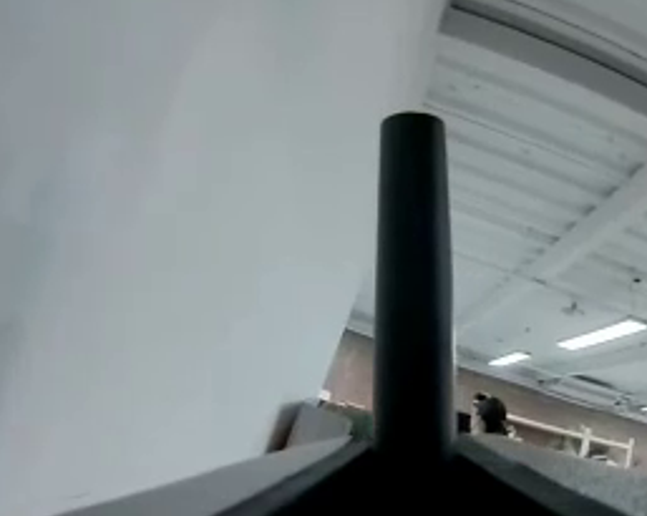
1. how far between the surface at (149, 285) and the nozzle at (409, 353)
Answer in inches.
9.7 inches.
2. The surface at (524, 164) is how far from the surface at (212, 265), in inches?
84.1 inches.
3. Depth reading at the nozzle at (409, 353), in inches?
3.7 inches.
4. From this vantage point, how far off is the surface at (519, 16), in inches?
49.5 inches.
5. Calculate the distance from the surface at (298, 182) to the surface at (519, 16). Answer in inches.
55.0 inches.
